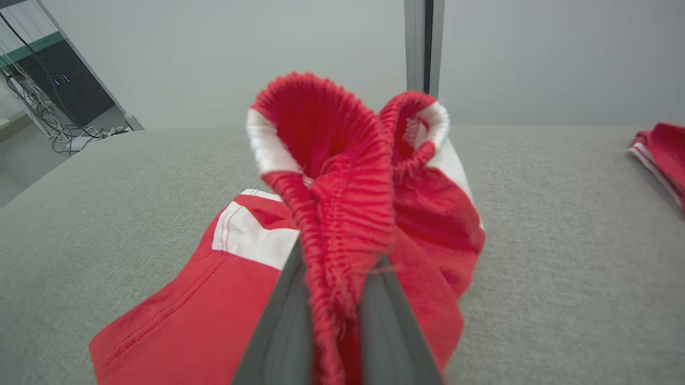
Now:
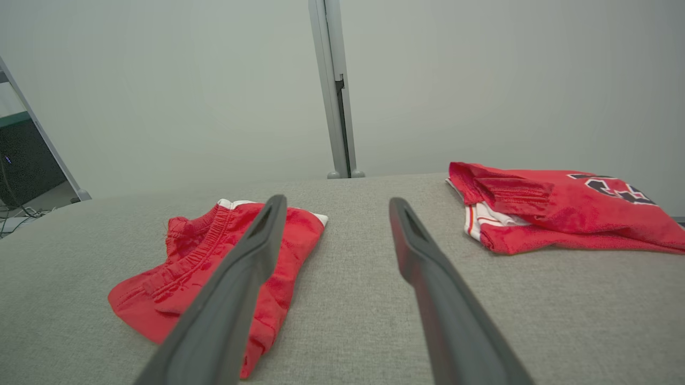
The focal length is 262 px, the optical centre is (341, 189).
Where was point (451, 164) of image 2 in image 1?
[658, 127]
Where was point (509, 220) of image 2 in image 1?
out of view
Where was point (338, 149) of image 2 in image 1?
[414, 73]
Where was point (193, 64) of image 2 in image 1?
out of view
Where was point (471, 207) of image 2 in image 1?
out of view
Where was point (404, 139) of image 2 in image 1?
[517, 60]
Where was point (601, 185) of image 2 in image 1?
out of view
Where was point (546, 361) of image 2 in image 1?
out of view
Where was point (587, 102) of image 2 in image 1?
out of view
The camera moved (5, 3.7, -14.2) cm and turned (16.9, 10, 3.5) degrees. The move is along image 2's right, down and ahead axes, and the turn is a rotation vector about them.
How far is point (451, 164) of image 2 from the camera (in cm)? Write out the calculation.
Match in image 1: (658, 127)
Lens distortion: too large to triangulate
Depth by eye ≈ 37.9 cm
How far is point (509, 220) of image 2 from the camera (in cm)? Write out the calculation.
Match in image 1: out of view, so can't triangulate
Depth by eye ≈ 27.5 cm
